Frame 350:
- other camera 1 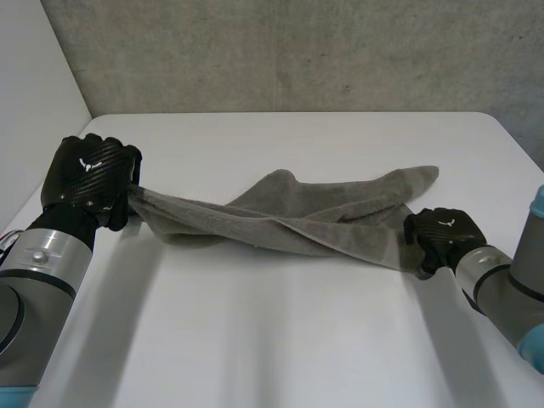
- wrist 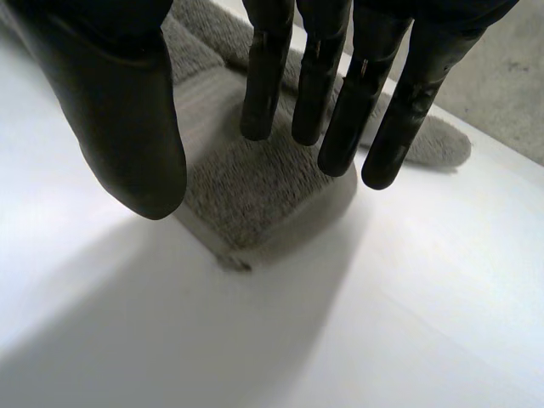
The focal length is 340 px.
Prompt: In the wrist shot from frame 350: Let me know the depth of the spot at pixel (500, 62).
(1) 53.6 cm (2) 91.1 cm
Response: (1) 53.6 cm

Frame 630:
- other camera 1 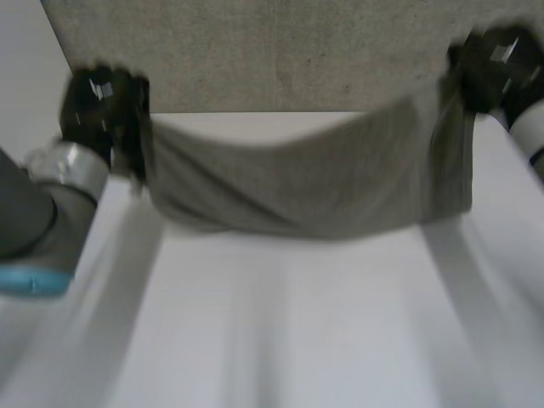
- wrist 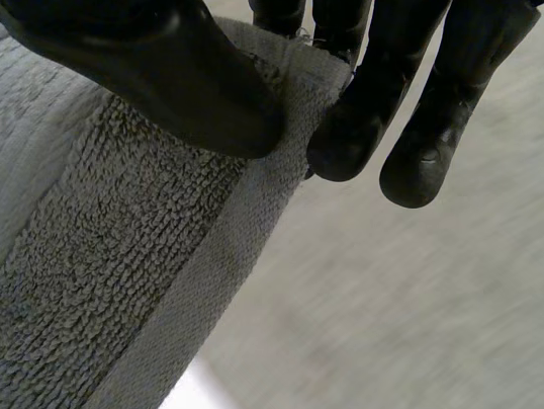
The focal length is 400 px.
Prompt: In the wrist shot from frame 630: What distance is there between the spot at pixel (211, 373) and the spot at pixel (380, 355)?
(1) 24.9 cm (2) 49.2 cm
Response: (1) 24.9 cm

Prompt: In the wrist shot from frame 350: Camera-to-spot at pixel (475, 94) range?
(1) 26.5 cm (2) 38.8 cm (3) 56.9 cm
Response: (3) 56.9 cm

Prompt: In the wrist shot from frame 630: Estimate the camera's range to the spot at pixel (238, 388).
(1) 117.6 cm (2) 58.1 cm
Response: (2) 58.1 cm

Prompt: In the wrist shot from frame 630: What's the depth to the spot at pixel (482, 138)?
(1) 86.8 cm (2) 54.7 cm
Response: (2) 54.7 cm

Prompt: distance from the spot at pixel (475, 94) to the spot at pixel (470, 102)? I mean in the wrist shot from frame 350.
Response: 1.4 cm

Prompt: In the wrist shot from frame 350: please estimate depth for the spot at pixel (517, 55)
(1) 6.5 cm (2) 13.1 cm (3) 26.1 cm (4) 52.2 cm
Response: (4) 52.2 cm

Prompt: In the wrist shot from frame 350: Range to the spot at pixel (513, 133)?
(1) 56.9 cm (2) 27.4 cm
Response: (1) 56.9 cm

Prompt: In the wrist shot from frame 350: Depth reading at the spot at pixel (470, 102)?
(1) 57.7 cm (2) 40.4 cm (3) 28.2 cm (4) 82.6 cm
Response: (1) 57.7 cm

